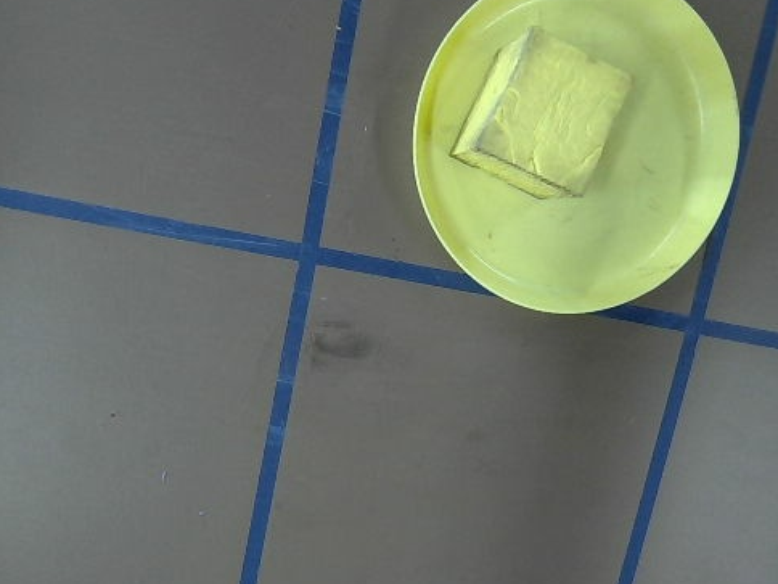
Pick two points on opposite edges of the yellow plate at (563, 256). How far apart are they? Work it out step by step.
Real size ≈ 18.3 cm
Edge pixels: (413, 144), (737, 144)
Apparent size = 737 − 413 = 324 px
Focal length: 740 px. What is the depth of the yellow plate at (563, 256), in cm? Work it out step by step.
Depth = focal length × real size / apparent size = 740 × 18.3 / 324 = 41.8 cm
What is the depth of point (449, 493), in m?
0.452
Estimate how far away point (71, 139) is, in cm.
39.0
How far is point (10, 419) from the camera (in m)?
0.413
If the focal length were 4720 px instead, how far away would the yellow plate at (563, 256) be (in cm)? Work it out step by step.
Depth = focal length × real size / apparent size = 4720 × 18.3 / 324 = 266.6 cm
